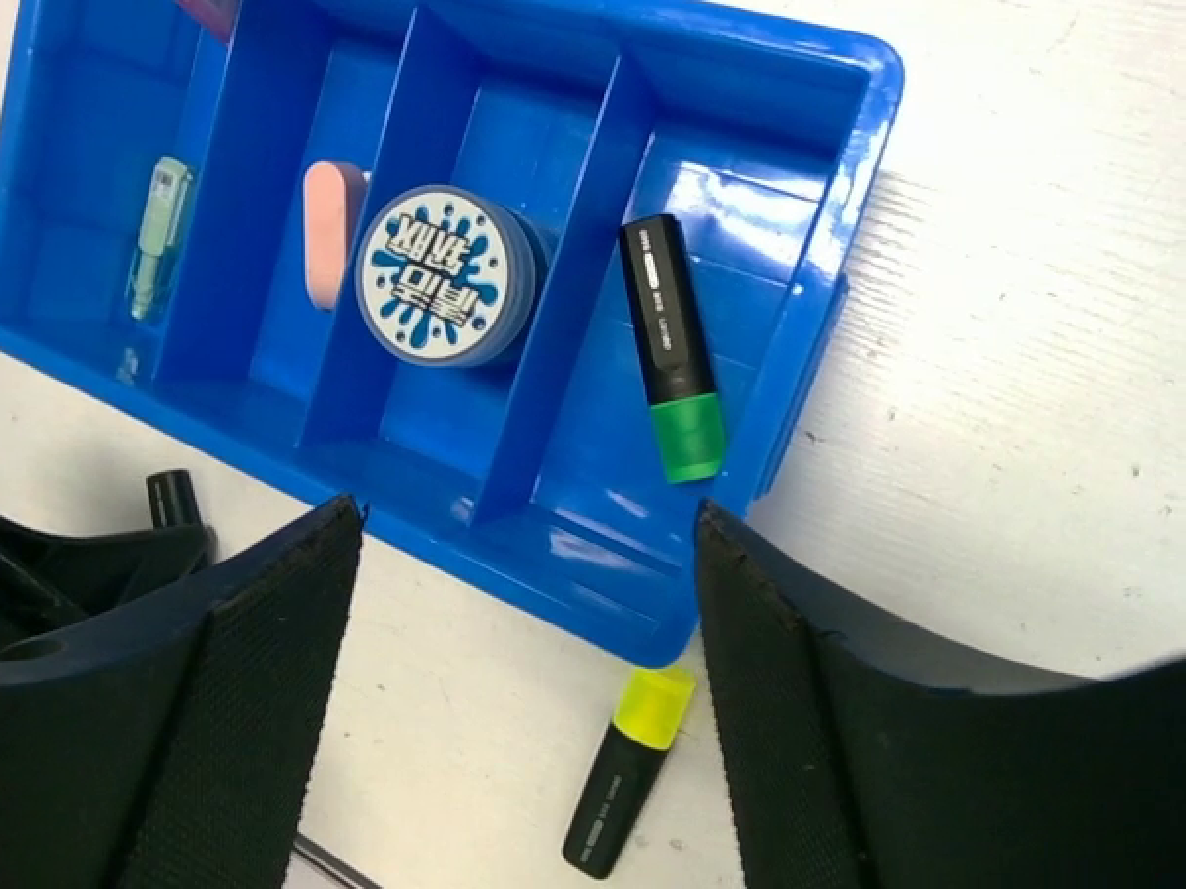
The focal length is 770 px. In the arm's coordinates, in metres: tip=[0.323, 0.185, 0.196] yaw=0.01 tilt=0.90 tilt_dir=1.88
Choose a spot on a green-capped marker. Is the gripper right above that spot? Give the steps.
Green-capped marker: at (681, 388)
Spot straight below the gripper: (688, 455)
Offset right in the picture ~ -0.003 m
Offset up in the picture ~ 0.026 m
Picture right, in the arm's axes = (cos(yaw), sin(yaw)) = (cos(0.01), sin(0.01)) = (1.000, 0.010)
Picture up, in the arm's axes = (-sin(yaw), cos(yaw)) = (-0.010, 1.000)
Move = offset right * picture right + offset up * picture up = -0.003 * (1.000, 0.010) + 0.026 * (-0.010, 1.000) = (-0.003, 0.026) m
Target = tip + move = (0.323, 0.185) + (-0.003, 0.026) = (0.320, 0.211) m
Distance to move = sqrt((-0.003)**2 + 0.026**2) = 0.026 m
Lined up (within 0.02 m)? 0.026 >= 0.02, so no
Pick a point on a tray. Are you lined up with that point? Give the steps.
Tray: at (677, 97)
Spot straight below the gripper: (688, 455)
Offset right in the picture ~ -0.005 m
Offset up in the picture ~ 0.136 m
Picture right, in the arm's axes = (cos(yaw), sin(yaw)) = (cos(0.01), sin(0.01)) = (1.000, 0.010)
Picture up, in the arm's axes = (-sin(yaw), cos(yaw)) = (-0.010, 1.000)
Move = offset right * picture right + offset up * picture up = -0.005 * (1.000, 0.010) + 0.136 * (-0.010, 1.000) = (-0.006, 0.136) m
Target = tip + move = (0.323, 0.185) + (-0.006, 0.136) = (0.317, 0.321) m
Distance to move = sqrt((-0.006)**2 + 0.136**2) = 0.136 m
Lined up (within 0.02 m)? 0.136 >= 0.02, so no
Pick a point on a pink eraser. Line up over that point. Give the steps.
Pink eraser: at (331, 181)
Spot straight below the gripper: (688, 455)
Offset right in the picture ~ -0.143 m
Offset up in the picture ~ 0.110 m
Picture right, in the arm's axes = (cos(yaw), sin(yaw)) = (cos(0.01), sin(0.01)) = (1.000, 0.010)
Picture up, in the arm's axes = (-sin(yaw), cos(yaw)) = (-0.010, 1.000)
Move = offset right * picture right + offset up * picture up = -0.143 * (1.000, 0.010) + 0.110 * (-0.010, 1.000) = (-0.144, 0.109) m
Target = tip + move = (0.323, 0.185) + (-0.144, 0.109) = (0.179, 0.294) m
Distance to move = sqrt((-0.144)**2 + 0.109**2) = 0.181 m
Already lined up (within 0.02 m)? 0.181 >= 0.02, so no
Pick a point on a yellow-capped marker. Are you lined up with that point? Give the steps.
Yellow-capped marker: at (646, 722)
Spot straight below the gripper: (688, 455)
Offset right in the picture ~ -0.017 m
Offset up in the picture ~ -0.112 m
Picture right, in the arm's axes = (cos(yaw), sin(yaw)) = (cos(0.01), sin(0.01)) = (1.000, 0.010)
Picture up, in the arm's axes = (-sin(yaw), cos(yaw)) = (-0.010, 1.000)
Move = offset right * picture right + offset up * picture up = -0.017 * (1.000, 0.010) + (-0.112) * (-0.010, 1.000) = (-0.016, -0.112) m
Target = tip + move = (0.323, 0.185) + (-0.016, -0.112) = (0.307, 0.073) m
Distance to move = sqrt((-0.016)**2 + (-0.112)**2) = 0.113 m
Lined up (within 0.02 m)? 0.113 >= 0.02, so no
